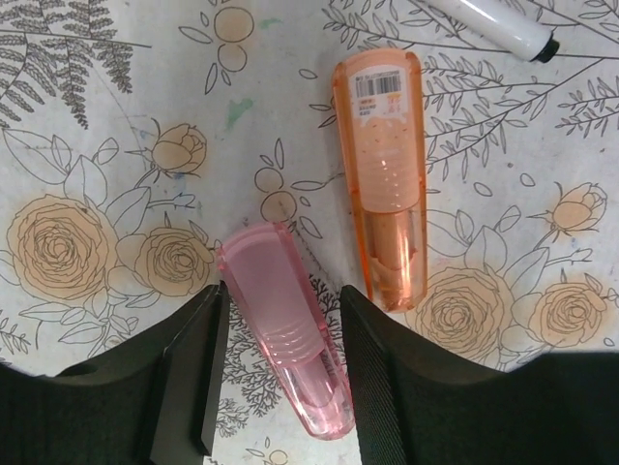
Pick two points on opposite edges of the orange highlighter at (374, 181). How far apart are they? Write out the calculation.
Physical size ≈ 2.4 cm
Opposite edges: (347, 183), (425, 178)
Size in pixels = √((425 − 347)² + (183 − 178)²) = 78 px
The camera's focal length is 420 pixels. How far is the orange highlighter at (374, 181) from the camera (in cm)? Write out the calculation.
Depth = focal length × physical size / size in pixels = 420 × 2.4 / 78 = 12.9 cm
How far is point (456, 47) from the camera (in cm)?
13.4
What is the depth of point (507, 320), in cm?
15.4
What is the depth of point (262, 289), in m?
0.139
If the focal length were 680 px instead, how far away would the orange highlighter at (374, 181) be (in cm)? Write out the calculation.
Depth = focal length × physical size / size in pixels = 680 × 2.4 / 78 = 20.9 cm
